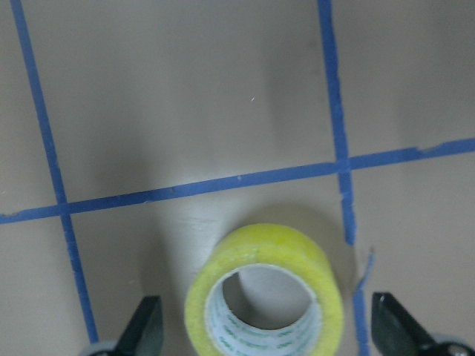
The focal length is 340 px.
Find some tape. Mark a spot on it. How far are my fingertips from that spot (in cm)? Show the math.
Where the fingertips would meet: at (264, 303), depth ≈ 16.0 cm
Tape: at (277, 248), depth ≈ 23.6 cm
Ahead = object depth - fingertip depth = 23.6 - 16.0 = 7.6 cm
Right of the fingertips ≈ 1.5 cm
Down from the fingertips ≈ -1.1 cm
Distance = sqrt(ahead^2 + right^2 + down^2) = sqrt(7.6^2 + 1.5^2 + (-1.1)^2) = 7.8 cm
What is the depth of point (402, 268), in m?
0.27
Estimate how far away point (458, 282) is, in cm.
26.6
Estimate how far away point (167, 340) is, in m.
0.32
